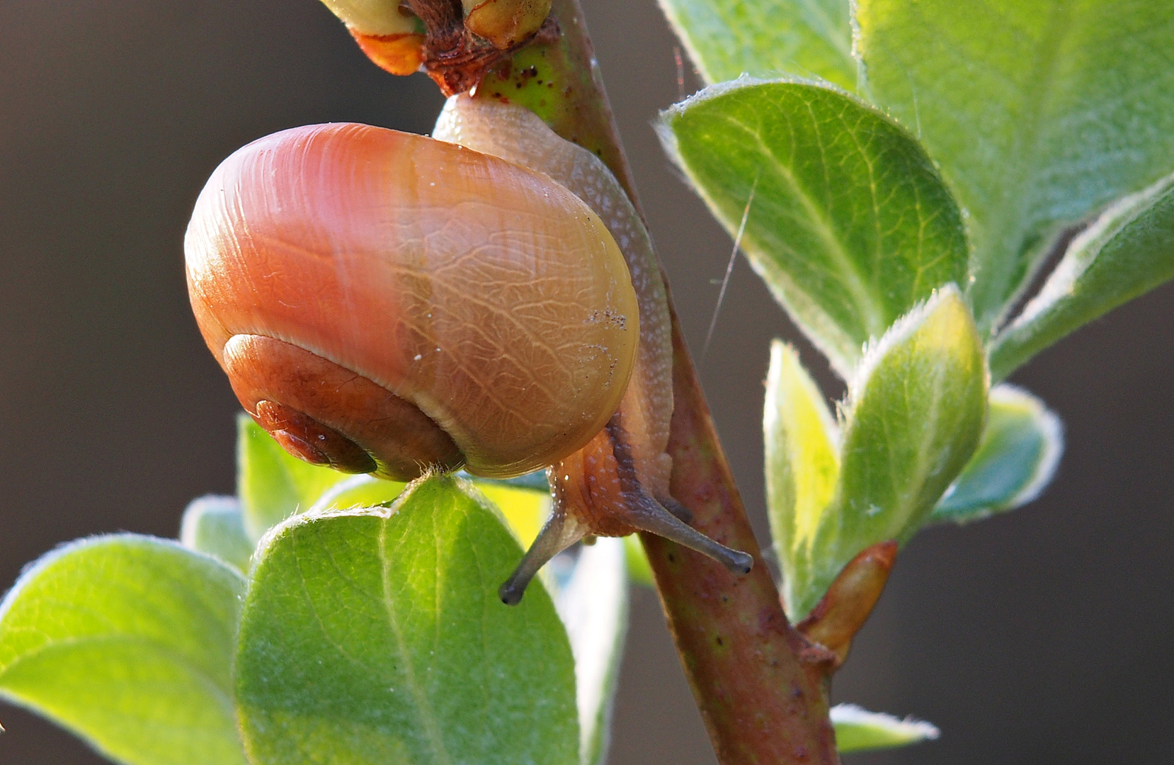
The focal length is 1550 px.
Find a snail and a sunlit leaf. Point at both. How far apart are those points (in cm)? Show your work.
Snail: at (442, 317), depth ≈ 6.8 cm
Sunlit leaf: at (899, 438), depth ≈ 6.9 cm
Difference across the image ≈ 2.1 cm
Depth difference = 6.9 - 6.8 = 0.1 cm
Straight-line distance = √(difference across the image² + depth difference²) = √(2.1² + 0.1²) = 2.1 cm
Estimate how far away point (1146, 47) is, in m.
0.071
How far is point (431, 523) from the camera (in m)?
0.066
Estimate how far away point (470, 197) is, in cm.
6.9
